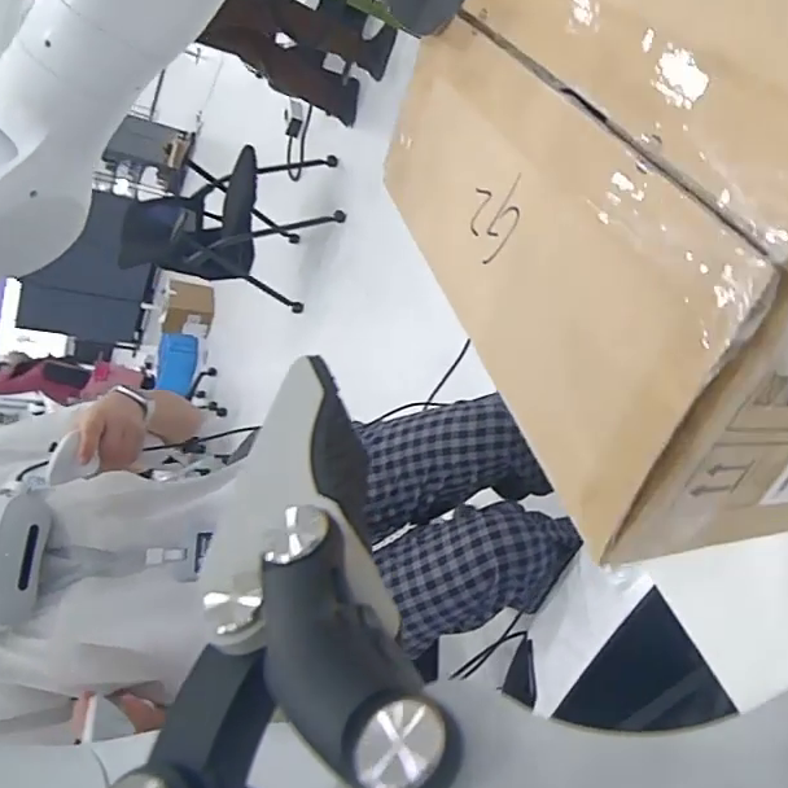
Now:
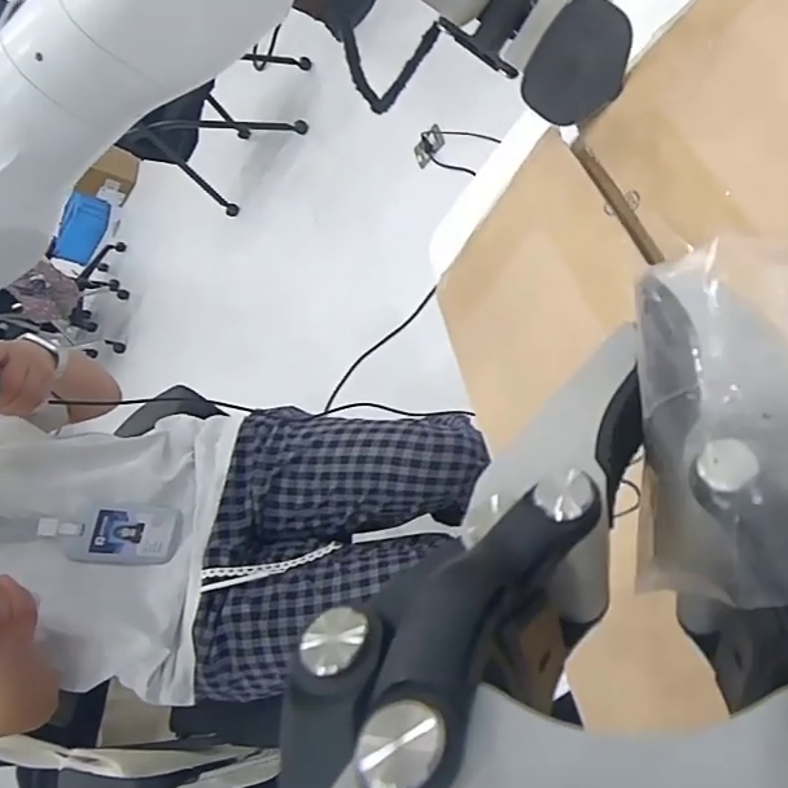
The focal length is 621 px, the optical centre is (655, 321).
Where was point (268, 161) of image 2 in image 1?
[319, 256]
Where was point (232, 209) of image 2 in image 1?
[297, 306]
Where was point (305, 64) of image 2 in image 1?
[332, 161]
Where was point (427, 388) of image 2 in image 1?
hidden
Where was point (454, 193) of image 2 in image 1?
hidden
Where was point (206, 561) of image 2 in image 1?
hidden
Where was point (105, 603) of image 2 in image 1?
hidden
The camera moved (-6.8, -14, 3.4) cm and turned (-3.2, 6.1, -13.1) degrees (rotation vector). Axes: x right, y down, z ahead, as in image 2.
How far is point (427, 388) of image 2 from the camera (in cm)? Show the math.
Same point in image 1: hidden, so can't triangulate
Depth by eye ~ 151.9 cm
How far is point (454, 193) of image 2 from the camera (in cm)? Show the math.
Same point in image 1: hidden, so can't triangulate
Depth by eye ~ 168.8 cm
